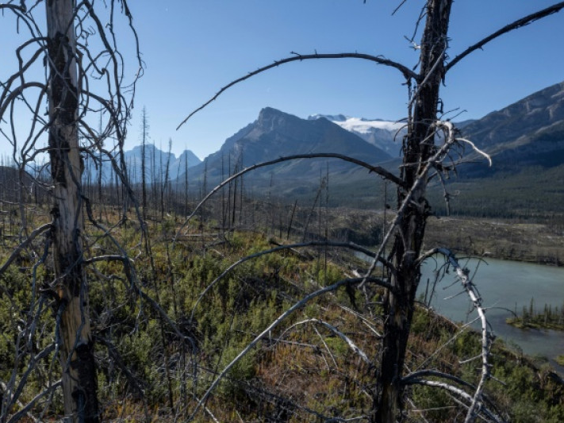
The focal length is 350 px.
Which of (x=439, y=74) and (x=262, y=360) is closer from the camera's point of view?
(x=439, y=74)

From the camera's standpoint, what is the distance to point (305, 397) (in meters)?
5.63

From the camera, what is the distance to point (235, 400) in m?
5.22

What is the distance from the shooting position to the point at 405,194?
187cm

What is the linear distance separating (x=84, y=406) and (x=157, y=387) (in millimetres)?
3349

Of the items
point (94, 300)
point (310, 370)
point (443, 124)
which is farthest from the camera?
point (94, 300)

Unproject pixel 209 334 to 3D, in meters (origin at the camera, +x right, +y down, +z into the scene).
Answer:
(-1.64, 2.74, 7.60)

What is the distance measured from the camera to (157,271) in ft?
33.4

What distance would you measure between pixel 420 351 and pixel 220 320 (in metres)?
5.01

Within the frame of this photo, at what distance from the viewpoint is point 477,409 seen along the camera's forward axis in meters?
1.33

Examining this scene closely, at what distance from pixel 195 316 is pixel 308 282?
413 centimetres

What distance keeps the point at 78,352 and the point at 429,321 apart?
11.3m

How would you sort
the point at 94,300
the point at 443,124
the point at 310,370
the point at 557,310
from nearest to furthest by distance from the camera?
the point at 443,124 → the point at 310,370 → the point at 94,300 → the point at 557,310

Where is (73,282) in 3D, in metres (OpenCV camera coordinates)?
(-1.26, 0.43, 1.99)

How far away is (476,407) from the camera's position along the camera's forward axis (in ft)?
4.06

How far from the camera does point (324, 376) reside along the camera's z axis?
634cm

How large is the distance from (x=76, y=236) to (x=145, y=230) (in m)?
0.43

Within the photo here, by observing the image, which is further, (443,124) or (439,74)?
(439,74)

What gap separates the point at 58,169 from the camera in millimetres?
1912

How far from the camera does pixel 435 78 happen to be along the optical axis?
1855 millimetres

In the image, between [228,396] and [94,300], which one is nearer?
[228,396]

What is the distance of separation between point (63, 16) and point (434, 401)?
275 inches

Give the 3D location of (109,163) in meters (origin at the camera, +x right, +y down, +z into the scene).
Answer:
(-1.18, -0.33, 2.27)
